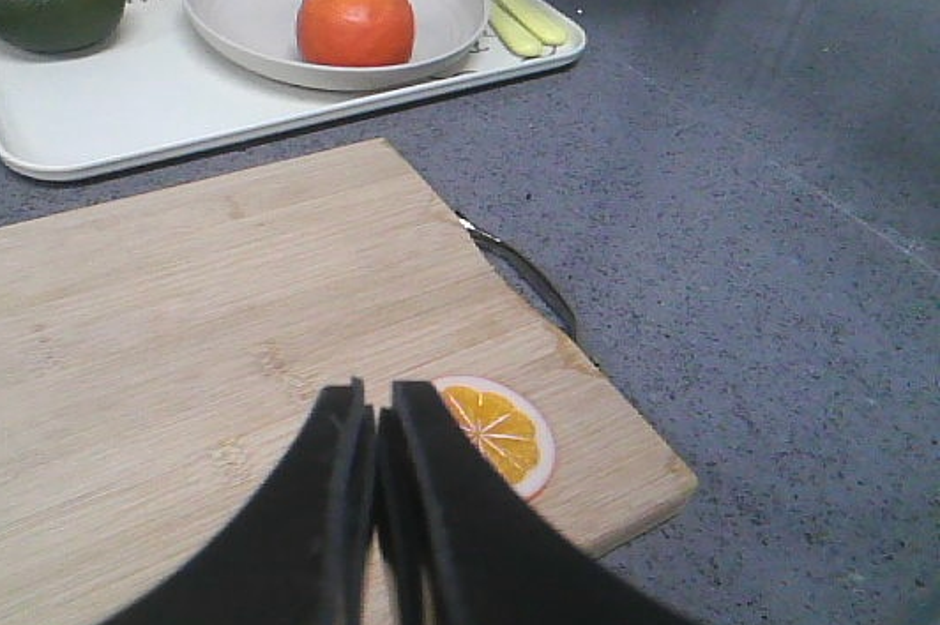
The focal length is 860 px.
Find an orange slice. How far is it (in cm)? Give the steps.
Position in the image: (506, 428)
Edge pixels: (459, 376), (548, 474)
Span in pixels = √((548 − 459)² + (474 − 376)²) = 132 px
Real span ≈ 5.0 cm
Depth = focal length × real span / span in pixels = 860 × 5.0 / 132 = 32.6 cm
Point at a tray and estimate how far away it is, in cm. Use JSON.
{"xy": [149, 97], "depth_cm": 49.7}
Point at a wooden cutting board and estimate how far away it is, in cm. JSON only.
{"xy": [50, 401], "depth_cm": 31.8}
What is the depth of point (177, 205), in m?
0.41
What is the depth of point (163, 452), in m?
0.31
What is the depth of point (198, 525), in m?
0.29
